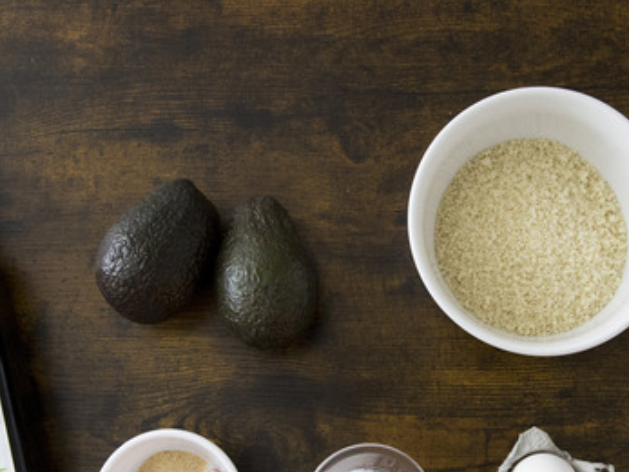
(1) Compute the real length of the avocado at pixel <265, 276>. (Unit: cm) No need to be exact.
Solution: 9
(2) How wide is the avocado at pixel <265, 276> from the gripper's point of view? (Unit: cm) No need to be exact.
Solution: 6
(3) Estimate how far from the lens the avocado at pixel <265, 276> is. (Unit: cm) No need to be exact.
Solution: 54
